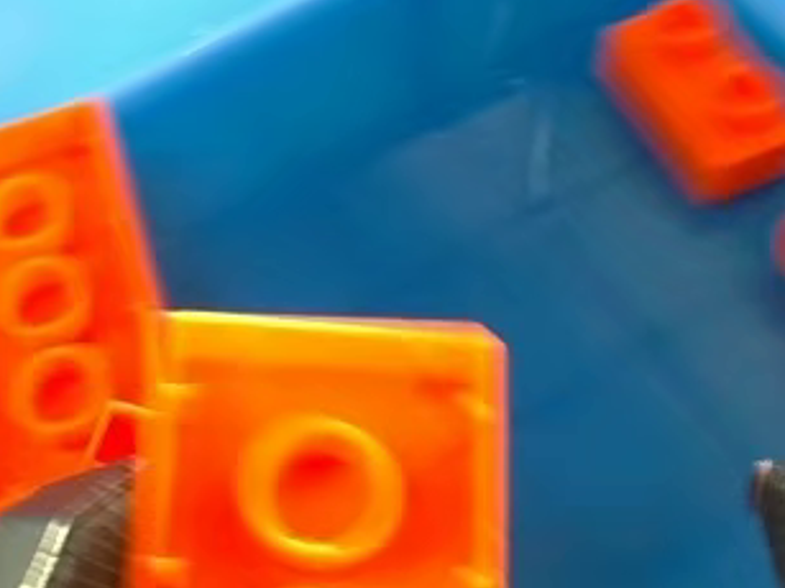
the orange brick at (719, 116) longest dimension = 35 mm
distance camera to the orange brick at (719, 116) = 158 mm
